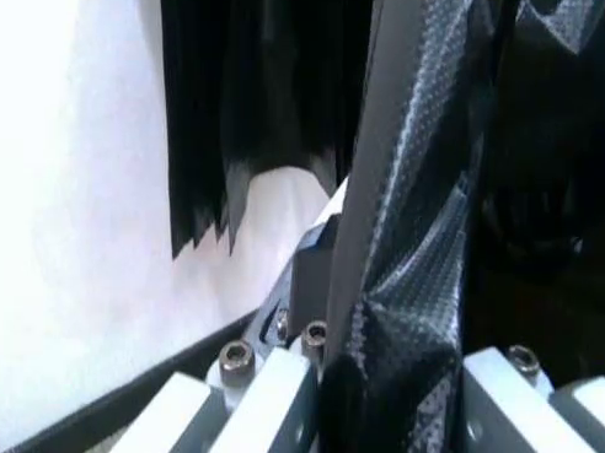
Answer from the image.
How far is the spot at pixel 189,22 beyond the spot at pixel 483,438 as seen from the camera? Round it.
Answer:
The spot at pixel 189,22 is 0.24 m farther back.
